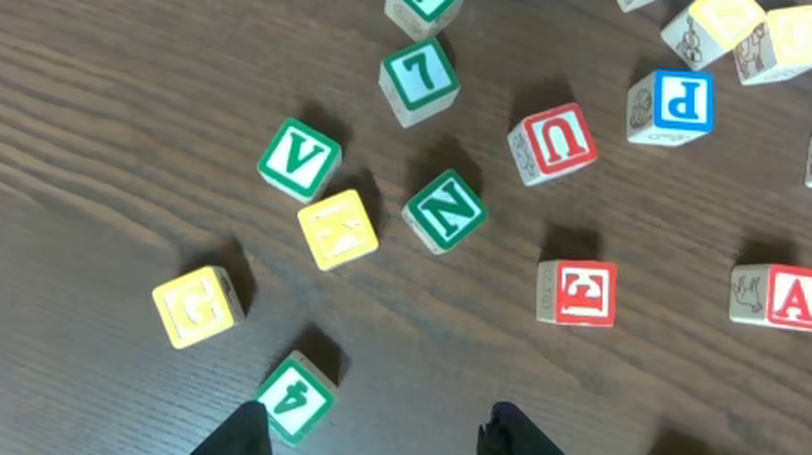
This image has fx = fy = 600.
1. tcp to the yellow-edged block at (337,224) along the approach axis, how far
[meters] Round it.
0.18 meters
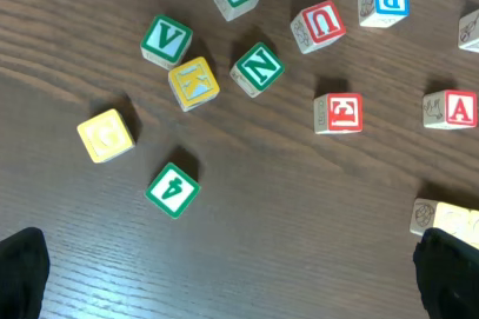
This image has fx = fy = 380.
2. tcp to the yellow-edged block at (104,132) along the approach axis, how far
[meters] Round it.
0.17 meters
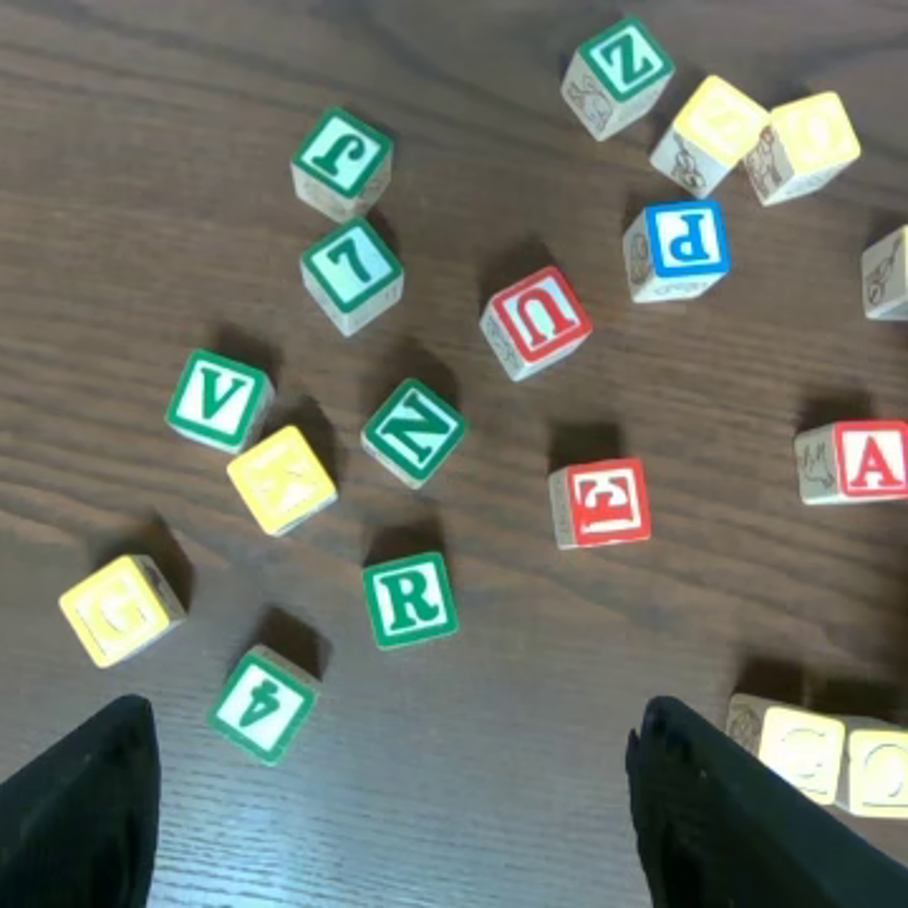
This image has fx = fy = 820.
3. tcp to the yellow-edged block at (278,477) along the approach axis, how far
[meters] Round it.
0.19 meters
